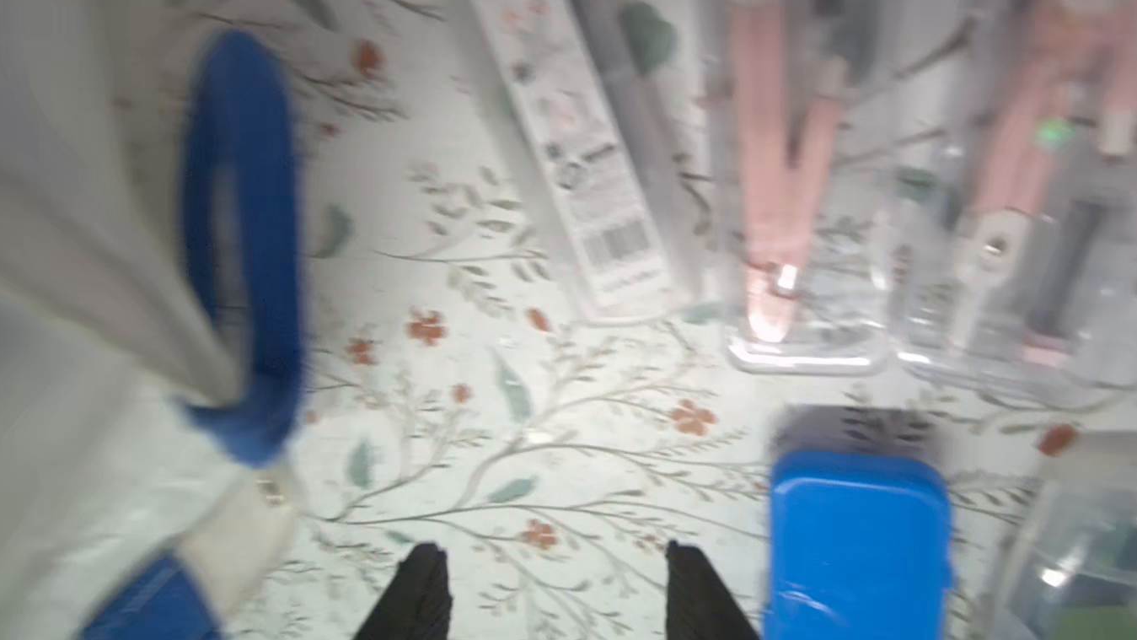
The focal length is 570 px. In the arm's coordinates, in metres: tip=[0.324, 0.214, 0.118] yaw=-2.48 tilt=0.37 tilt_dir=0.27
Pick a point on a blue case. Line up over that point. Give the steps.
Blue case: at (858, 510)
Spot straight below the gripper: (665, 322)
Gap right in the picture ≈ 0.064 m
Gap up in the picture ≈ -0.042 m
Picture right, in the arm's axes = (cos(yaw), sin(yaw)) = (cos(-2.48), sin(-2.48)) = (-0.789, -0.614)
Picture up, in the arm's axes = (-sin(yaw), cos(yaw)) = (0.614, -0.789)
Move = gap right × picture right + gap up × picture up = 0.064 × (-0.789, -0.614) + (-0.042) × (0.614, -0.789) = (-0.076, -0.006) m
Target = tip + move = (0.324, 0.214) + (-0.076, -0.006) = (0.248, 0.208) m
Distance to move = √((-0.076)² + (-0.006)²) = 0.076 m
Lined up before the move (within 0.02 m)? 0.076 ≥ 0.02, so no
